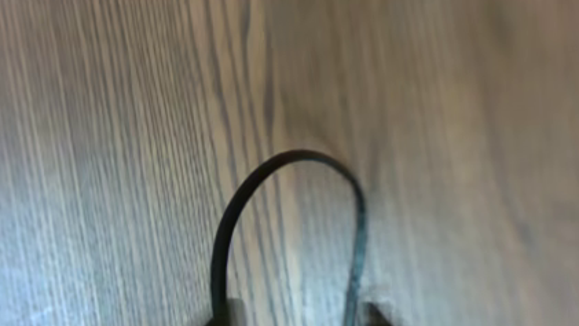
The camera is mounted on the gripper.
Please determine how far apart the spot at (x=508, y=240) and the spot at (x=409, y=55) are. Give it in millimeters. roughly 110 mm
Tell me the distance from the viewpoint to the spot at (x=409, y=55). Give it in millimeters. Close to 227 mm.
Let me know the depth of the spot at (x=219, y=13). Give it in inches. It's about 8.9 in away.
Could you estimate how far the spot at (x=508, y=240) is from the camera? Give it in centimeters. I'd estimate 23.2 cm.
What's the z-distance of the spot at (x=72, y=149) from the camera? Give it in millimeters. Estimated at 232 mm.
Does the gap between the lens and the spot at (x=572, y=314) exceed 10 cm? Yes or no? yes
